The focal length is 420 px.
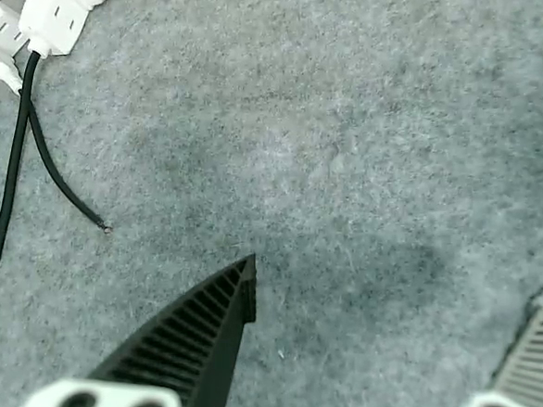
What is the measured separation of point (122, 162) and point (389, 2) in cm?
15.2

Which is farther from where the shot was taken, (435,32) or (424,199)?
(435,32)

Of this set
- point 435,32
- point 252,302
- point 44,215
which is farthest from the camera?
point 44,215

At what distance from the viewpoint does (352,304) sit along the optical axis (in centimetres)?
15.3

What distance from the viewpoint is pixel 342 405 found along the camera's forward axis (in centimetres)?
14.3

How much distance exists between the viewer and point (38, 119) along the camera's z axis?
25.5 cm

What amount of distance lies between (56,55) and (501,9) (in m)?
0.246

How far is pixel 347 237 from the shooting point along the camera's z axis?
16.3 centimetres

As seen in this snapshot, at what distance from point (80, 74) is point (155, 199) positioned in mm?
108

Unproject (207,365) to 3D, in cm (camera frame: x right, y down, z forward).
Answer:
(-1.4, 3.4, 8.8)

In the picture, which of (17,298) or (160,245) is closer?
(160,245)

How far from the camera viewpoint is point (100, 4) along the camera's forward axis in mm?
269

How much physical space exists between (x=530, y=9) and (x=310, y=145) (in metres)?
0.102

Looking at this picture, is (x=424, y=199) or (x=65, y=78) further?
(x=65, y=78)

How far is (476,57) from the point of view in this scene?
6.66 inches

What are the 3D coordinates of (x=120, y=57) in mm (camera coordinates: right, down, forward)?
(-88, -85, 247)

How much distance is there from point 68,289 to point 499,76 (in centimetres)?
21.5

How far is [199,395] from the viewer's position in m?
0.082

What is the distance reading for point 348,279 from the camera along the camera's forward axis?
157 mm

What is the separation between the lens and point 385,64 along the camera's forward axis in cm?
18.3

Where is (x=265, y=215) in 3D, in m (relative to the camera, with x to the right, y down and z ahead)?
(-0.003, 0.005, 0.181)

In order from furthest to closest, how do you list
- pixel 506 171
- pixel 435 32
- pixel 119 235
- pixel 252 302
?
1. pixel 119 235
2. pixel 435 32
3. pixel 506 171
4. pixel 252 302

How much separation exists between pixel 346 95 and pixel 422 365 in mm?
113
